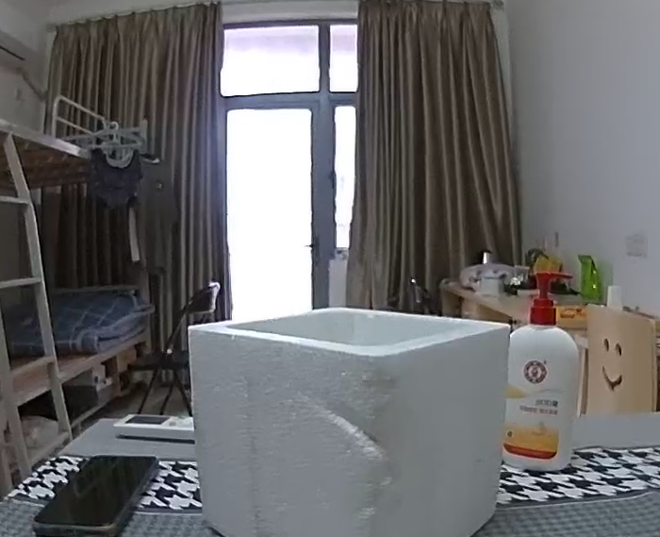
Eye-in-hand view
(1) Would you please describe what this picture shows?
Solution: The picture shows a room with a white foam box, a dark phone and a white pump bottle with a red top on a table, with a bunk bed on the left and brown curtains around a bright glass door in the background.
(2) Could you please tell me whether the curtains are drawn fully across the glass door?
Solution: No, the curtains are open, leaving the glass door uncovered.
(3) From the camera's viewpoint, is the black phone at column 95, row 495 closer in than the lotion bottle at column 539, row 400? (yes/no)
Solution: yes
